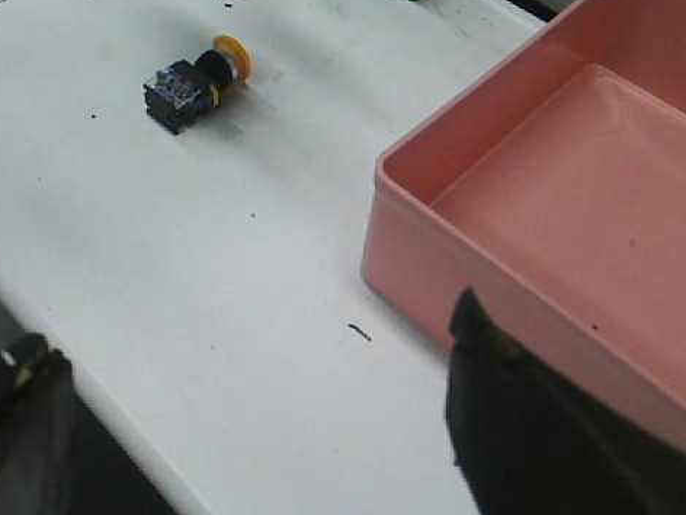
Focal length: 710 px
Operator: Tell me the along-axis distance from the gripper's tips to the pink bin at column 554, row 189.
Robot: About 0.363 metres
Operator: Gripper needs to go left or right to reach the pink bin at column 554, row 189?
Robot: Right
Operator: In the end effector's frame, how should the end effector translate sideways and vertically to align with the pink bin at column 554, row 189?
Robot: Right: 0.208 metres, down: 0.106 metres
